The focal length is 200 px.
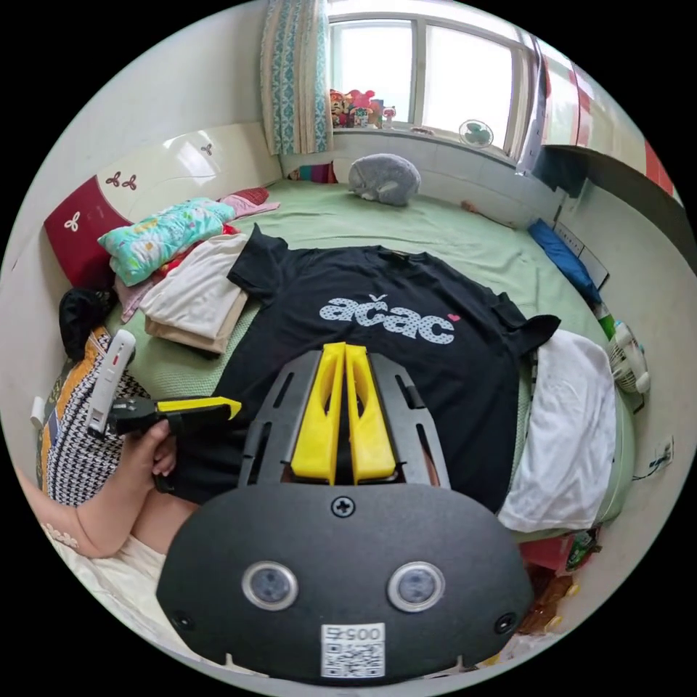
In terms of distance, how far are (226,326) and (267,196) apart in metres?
1.189

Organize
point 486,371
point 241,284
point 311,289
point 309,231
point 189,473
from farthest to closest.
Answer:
1. point 309,231
2. point 311,289
3. point 241,284
4. point 486,371
5. point 189,473

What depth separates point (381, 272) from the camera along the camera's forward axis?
53.9 centimetres

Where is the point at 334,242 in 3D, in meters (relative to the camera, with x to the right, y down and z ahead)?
(-0.044, -0.387, 0.656)

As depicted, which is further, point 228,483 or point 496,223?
point 496,223

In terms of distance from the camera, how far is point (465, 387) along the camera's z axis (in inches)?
13.40

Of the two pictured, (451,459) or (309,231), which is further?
(309,231)

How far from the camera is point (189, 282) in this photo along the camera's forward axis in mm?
403

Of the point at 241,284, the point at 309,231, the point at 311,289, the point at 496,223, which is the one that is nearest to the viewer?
the point at 241,284

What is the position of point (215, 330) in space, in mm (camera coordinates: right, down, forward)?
(-287, -47, 389)

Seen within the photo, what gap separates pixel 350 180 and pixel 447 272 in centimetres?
99.7

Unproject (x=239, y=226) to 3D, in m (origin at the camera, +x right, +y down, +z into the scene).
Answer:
(-0.547, -0.643, 0.836)

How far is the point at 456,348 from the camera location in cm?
38.6

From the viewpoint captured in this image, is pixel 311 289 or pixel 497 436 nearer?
pixel 497 436

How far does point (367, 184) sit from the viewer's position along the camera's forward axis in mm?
962

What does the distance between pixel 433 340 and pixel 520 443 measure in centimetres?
27.5

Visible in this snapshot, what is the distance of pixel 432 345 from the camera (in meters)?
0.396

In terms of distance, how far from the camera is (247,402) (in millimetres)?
340

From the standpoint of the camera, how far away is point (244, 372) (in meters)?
0.377

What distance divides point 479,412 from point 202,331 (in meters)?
0.584

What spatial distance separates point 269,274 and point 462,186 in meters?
1.553

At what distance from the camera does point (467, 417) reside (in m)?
0.309

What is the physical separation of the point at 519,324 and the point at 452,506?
547 millimetres
